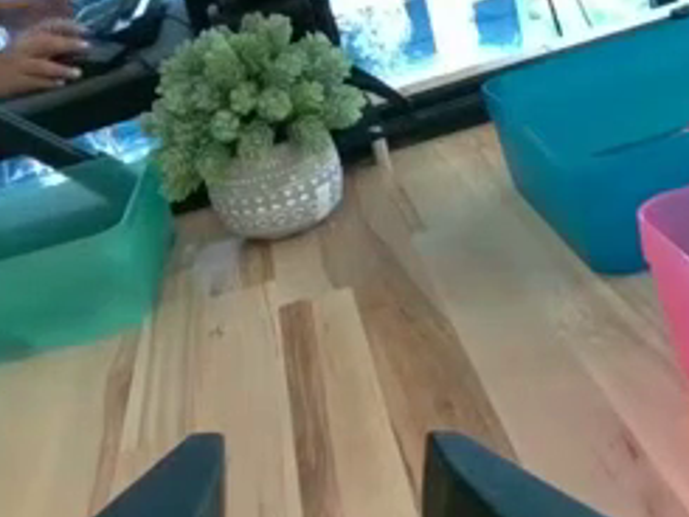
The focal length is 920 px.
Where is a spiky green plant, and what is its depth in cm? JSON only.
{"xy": [260, 96], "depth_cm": 57.3}
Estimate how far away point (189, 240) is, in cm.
68.1
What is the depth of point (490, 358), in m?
0.426
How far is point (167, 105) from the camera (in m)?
0.591
